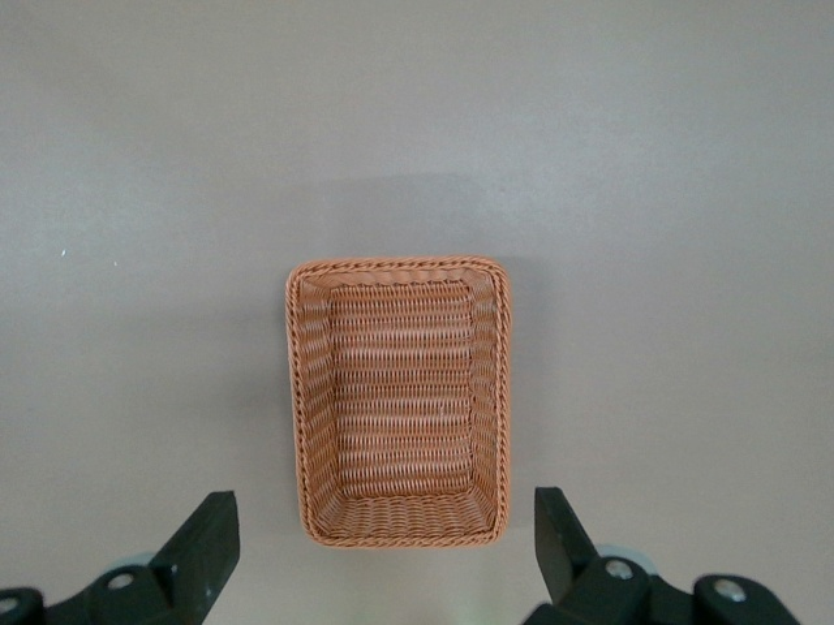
true width of the basket at (400, 402)	24.6 cm
